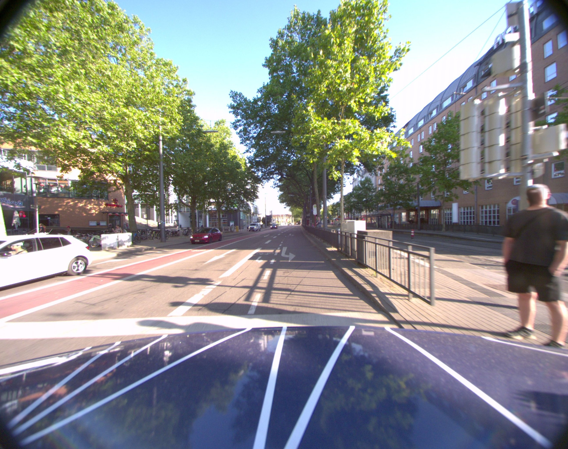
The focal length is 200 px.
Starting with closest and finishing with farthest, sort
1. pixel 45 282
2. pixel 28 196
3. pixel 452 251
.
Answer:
pixel 45 282, pixel 452 251, pixel 28 196

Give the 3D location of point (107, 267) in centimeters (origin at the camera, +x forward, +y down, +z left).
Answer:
(874, 179, 778)

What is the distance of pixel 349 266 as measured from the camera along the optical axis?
6639mm

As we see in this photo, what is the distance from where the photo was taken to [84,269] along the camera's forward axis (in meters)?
7.09

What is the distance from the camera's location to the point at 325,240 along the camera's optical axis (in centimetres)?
1244

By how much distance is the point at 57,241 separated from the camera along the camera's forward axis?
6.52 m

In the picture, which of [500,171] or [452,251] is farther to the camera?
[452,251]

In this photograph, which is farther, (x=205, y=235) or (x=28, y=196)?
(x=28, y=196)

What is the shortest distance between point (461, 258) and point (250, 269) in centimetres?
896

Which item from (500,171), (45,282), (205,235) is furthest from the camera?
(205,235)

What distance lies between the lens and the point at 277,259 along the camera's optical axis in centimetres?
923

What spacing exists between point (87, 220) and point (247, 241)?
35.3m

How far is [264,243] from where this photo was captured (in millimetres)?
16940

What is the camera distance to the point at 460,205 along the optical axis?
34.7m

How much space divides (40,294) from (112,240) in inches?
359

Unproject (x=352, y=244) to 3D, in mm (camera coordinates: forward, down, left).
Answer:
(6983, 613, -2362)

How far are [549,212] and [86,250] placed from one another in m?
11.4

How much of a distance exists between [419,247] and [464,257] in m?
3.60

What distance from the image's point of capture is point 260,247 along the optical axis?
1422cm

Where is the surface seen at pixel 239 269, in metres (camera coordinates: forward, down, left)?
(7.38, 1.59, 1.69)

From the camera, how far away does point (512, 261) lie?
2391 mm

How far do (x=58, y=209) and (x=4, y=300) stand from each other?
42251 millimetres
